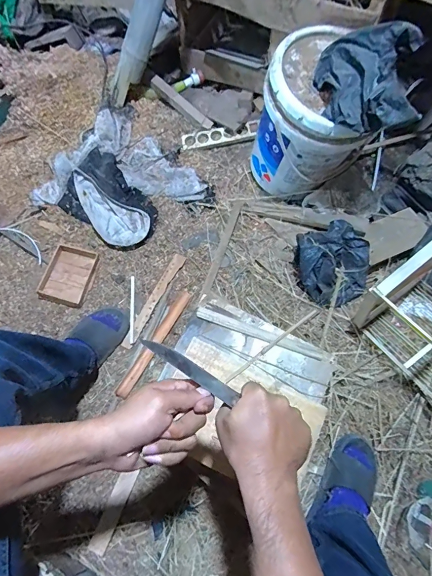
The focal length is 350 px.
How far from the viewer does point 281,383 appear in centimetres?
67.8

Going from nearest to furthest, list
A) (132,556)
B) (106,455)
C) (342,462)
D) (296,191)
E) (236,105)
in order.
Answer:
(106,455) < (132,556) < (342,462) < (296,191) < (236,105)

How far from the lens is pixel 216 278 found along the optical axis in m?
0.98

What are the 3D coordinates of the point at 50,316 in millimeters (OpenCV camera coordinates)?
(-449, 79, 944)

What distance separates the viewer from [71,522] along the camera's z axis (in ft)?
2.32

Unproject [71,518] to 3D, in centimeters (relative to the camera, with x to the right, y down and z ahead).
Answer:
(-30.6, 49.0, 71.3)

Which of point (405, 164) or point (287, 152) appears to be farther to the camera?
point (405, 164)

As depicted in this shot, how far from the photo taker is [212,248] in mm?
1030

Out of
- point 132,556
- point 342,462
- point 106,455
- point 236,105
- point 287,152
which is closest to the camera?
point 106,455

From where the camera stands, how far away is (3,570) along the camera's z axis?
38.7cm

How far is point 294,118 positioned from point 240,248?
14.00 inches

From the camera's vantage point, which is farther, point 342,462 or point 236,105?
point 236,105

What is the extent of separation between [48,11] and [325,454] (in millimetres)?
1704

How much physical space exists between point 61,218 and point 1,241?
0.594ft

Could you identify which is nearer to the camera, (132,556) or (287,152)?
(132,556)

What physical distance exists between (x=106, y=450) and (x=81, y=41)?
152.5cm

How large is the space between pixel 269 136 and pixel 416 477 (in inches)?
36.94

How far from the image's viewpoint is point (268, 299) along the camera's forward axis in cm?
97.7

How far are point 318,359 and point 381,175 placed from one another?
0.82 metres

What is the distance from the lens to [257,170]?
3.741 ft

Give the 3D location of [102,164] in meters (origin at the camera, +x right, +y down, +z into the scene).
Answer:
(-0.318, -0.344, 1.008)

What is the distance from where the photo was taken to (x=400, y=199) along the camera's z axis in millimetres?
1150

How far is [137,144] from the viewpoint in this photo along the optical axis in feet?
3.81
